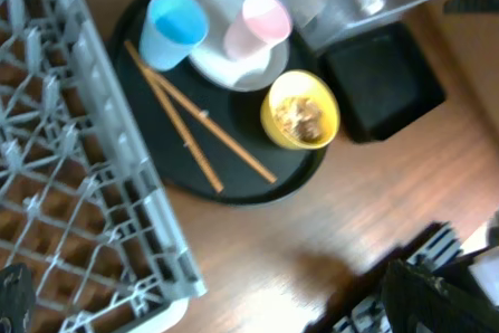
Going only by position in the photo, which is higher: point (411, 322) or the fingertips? the fingertips
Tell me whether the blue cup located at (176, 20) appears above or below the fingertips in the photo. above
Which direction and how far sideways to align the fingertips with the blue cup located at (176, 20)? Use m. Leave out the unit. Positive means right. -0.04
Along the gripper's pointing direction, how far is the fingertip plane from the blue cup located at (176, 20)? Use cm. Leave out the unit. 42
